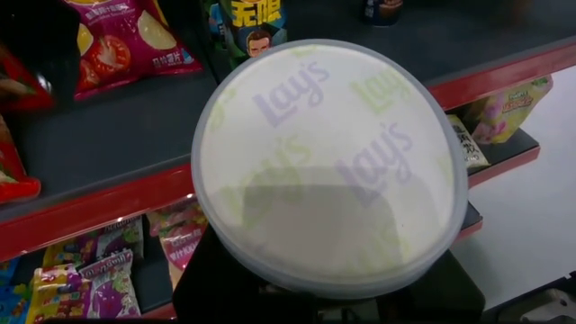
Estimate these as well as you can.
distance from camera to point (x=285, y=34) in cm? 29.8
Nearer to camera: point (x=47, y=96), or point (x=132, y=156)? point (x=132, y=156)
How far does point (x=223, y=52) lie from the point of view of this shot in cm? 43.9
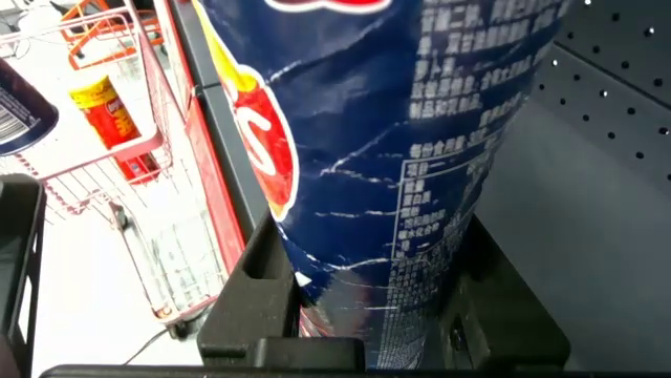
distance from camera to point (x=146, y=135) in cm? 58.5
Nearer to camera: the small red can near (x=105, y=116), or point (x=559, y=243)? point (x=559, y=243)
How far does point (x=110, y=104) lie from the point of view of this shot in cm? 56.3
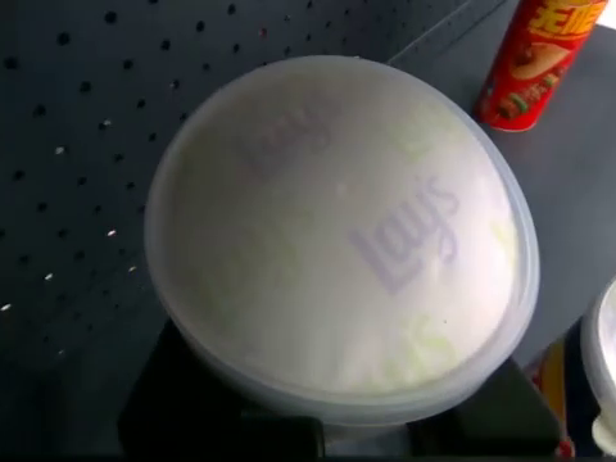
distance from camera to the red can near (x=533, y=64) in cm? 40.4
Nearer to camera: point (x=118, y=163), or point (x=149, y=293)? point (x=118, y=163)
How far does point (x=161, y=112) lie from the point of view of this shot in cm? 25.4
